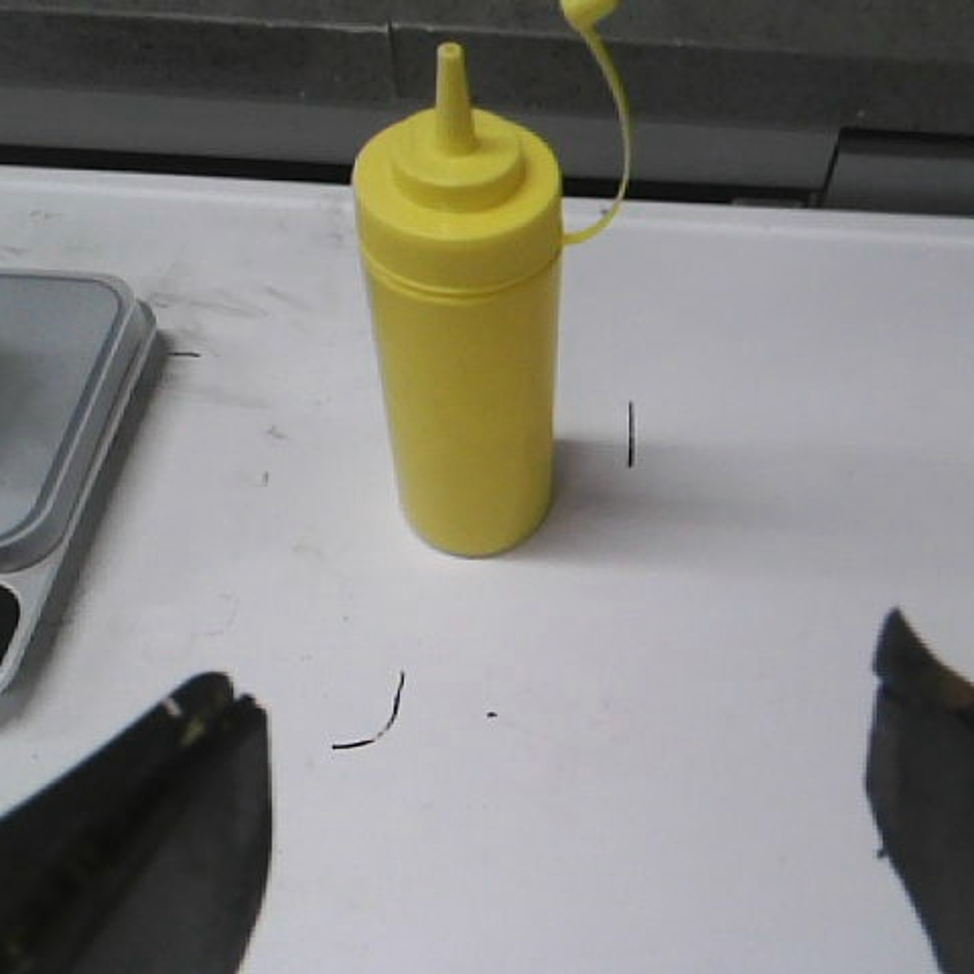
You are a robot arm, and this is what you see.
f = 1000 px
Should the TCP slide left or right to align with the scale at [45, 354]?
Left.

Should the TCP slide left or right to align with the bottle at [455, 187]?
Left.

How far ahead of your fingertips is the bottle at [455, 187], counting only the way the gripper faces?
Approx. 0.180 m.

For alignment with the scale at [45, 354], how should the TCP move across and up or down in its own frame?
Left 0.207 m; down 0.031 m.

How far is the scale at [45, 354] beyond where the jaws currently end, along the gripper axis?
Approx. 0.300 m.

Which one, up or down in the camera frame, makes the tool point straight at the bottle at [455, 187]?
Up.

